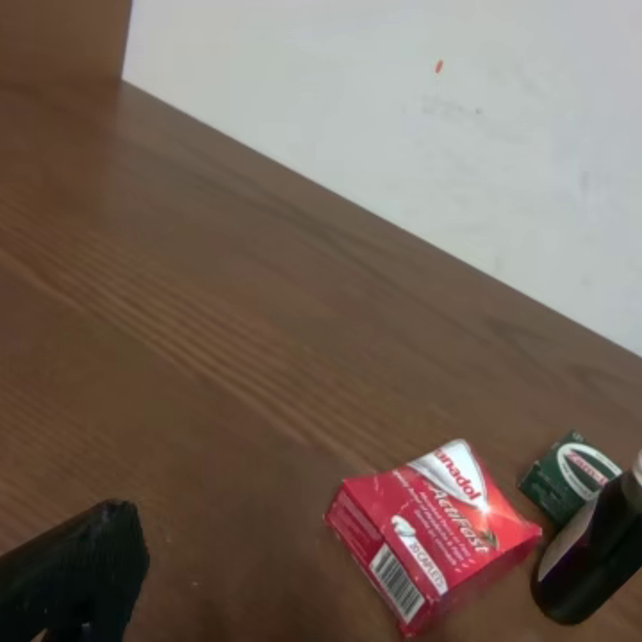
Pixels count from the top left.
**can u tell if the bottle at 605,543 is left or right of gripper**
Right

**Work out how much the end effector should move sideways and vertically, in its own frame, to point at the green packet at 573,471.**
10.5 cm right; 17.1 cm down

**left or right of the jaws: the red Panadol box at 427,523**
Right

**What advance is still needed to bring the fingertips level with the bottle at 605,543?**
Around 13.0 cm

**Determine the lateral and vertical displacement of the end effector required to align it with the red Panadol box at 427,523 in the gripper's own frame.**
1.1 cm right; 13.1 cm down

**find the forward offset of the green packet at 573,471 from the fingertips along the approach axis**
Around 21.4 cm

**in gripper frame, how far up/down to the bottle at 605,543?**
14.2 cm down

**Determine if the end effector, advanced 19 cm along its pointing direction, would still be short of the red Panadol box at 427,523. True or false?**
False

